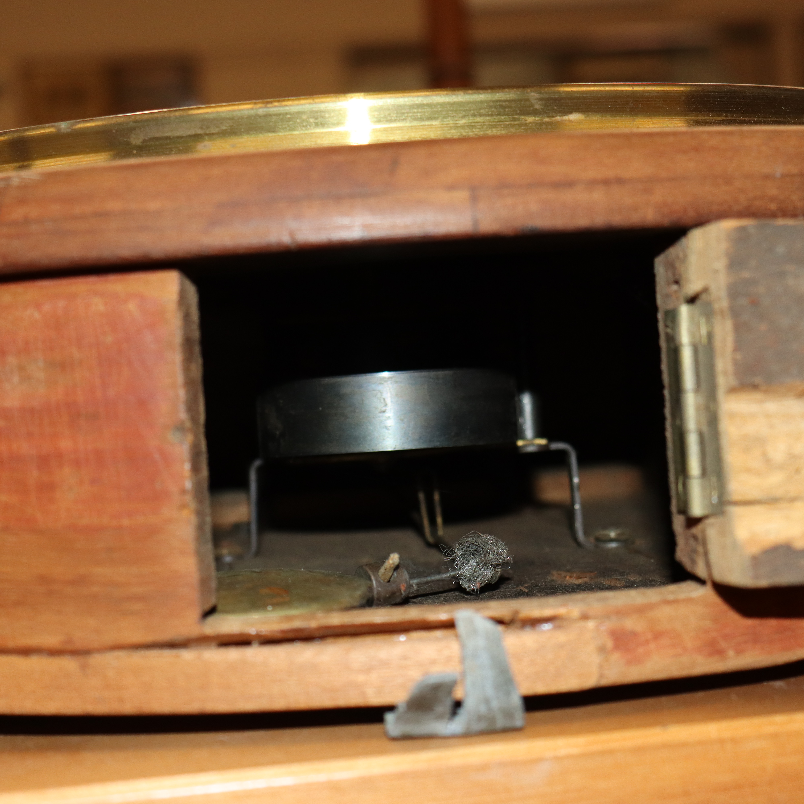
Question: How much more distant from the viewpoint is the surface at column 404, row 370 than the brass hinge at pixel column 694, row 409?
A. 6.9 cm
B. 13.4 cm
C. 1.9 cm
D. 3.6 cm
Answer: A

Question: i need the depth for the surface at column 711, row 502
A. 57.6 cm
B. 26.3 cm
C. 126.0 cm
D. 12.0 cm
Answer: B

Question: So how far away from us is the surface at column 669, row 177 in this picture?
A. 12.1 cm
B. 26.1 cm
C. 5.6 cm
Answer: B

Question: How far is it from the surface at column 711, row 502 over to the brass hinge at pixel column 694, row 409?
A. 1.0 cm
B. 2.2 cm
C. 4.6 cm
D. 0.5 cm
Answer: B

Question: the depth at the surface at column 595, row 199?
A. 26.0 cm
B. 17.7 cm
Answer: A

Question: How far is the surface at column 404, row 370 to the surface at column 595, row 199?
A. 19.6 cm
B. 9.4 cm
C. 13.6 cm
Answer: B

